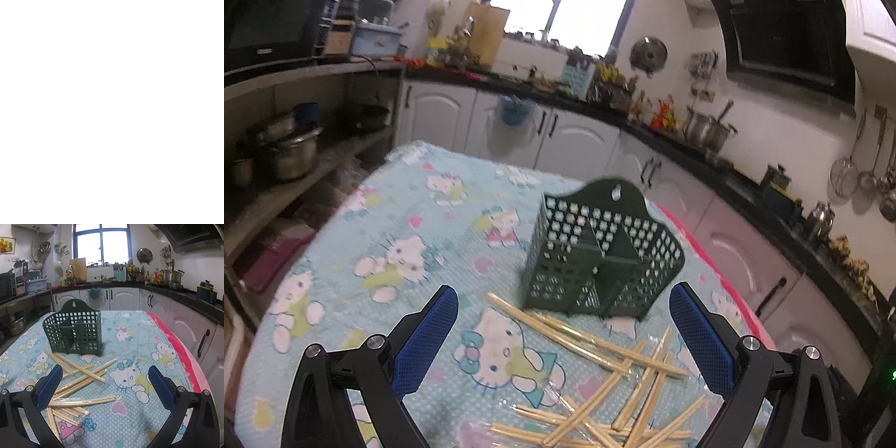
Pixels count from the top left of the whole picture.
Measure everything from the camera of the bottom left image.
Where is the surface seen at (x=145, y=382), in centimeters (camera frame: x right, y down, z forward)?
(8.1, 10.8, 22.5)

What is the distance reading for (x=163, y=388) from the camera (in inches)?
2.90

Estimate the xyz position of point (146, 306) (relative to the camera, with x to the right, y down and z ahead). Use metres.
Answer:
(0.387, -0.332, 1.098)

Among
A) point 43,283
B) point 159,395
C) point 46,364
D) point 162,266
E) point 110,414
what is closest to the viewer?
point 159,395

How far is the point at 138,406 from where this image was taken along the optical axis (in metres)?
0.172

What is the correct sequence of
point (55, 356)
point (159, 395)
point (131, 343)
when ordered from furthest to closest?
point (131, 343)
point (55, 356)
point (159, 395)

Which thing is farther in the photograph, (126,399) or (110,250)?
(110,250)

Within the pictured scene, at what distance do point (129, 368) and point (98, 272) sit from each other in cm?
188.4

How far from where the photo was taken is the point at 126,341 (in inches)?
14.88

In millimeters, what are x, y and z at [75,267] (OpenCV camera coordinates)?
(-643, -1266, 1549)

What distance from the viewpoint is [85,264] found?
1.570m

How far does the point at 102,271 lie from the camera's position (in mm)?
1651

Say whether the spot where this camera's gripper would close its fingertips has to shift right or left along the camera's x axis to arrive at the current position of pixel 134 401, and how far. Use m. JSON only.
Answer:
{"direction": "right", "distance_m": 0.054}

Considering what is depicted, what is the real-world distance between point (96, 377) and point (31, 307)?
166.5cm

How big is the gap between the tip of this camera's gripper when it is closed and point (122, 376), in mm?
135

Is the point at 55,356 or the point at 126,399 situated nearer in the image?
the point at 126,399

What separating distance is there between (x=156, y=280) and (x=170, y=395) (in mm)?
1654

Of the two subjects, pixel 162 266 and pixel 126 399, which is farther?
pixel 162 266

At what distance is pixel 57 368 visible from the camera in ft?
0.306

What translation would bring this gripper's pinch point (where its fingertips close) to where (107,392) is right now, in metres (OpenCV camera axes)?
(-0.001, 0.083, 0.077)

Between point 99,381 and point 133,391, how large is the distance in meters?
0.082

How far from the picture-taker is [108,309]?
1.448 meters

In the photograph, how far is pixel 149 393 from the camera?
0.644 ft

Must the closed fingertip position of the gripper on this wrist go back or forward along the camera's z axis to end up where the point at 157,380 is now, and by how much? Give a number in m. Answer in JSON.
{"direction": "back", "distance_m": 0.041}

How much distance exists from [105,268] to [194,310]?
174.6 centimetres

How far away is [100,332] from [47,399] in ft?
0.896

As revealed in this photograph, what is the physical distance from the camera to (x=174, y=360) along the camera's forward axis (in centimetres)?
27.6
